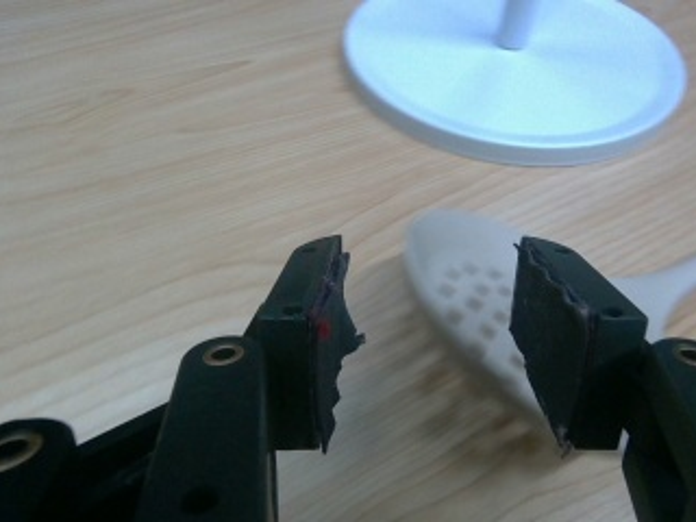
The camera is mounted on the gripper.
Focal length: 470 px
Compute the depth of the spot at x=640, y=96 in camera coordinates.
25.7 centimeters
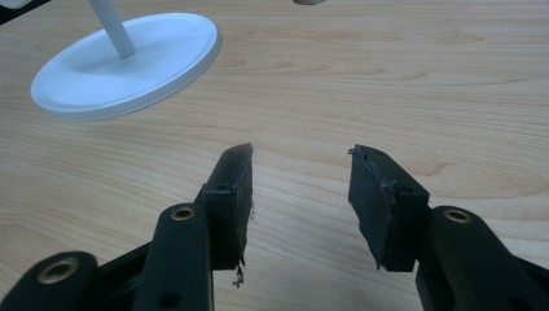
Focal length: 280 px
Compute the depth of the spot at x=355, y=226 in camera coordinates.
15.6 centimeters
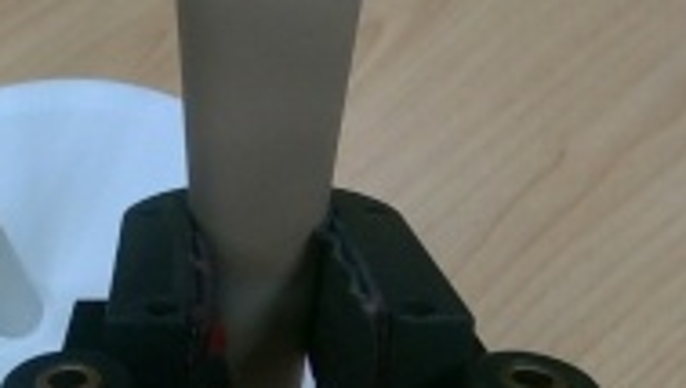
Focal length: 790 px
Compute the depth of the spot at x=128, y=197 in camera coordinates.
28.5 centimeters
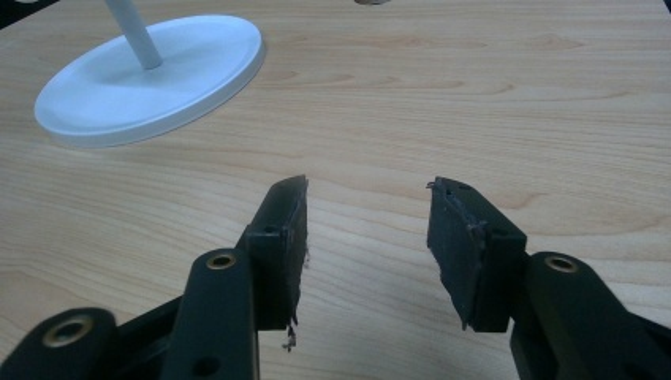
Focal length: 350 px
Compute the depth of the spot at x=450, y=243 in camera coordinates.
8.8 centimeters
